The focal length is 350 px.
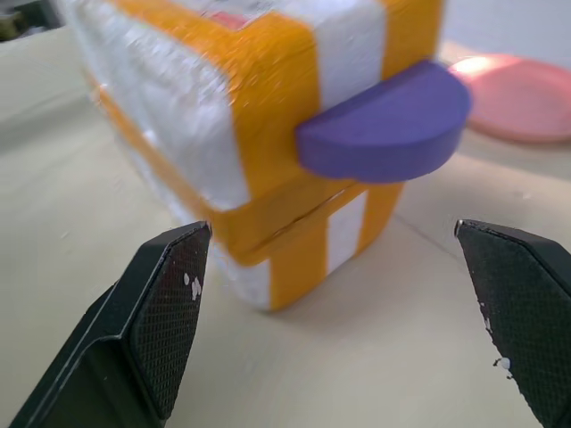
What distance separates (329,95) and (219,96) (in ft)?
0.16

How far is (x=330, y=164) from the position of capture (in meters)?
0.14

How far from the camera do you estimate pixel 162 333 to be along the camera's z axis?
0.223 feet

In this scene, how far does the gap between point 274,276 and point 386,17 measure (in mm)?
150

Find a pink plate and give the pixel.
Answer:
[517, 94]

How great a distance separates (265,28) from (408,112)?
66 mm

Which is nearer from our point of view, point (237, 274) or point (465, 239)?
point (465, 239)

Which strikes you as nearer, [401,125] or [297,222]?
[401,125]

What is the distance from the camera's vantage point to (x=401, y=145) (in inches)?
5.18

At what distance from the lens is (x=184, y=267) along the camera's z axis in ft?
0.26

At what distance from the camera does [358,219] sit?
24.8cm

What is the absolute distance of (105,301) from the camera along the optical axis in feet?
0.21

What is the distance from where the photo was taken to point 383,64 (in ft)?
0.51

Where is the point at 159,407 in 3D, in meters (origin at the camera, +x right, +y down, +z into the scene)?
(-0.023, 0.037, 0.065)

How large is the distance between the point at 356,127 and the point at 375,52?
37 mm

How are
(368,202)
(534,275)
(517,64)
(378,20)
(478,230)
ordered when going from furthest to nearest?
(517,64), (368,202), (378,20), (478,230), (534,275)

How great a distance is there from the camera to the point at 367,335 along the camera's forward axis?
241mm

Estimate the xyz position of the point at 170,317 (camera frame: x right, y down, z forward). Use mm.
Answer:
(-23, 21, 72)
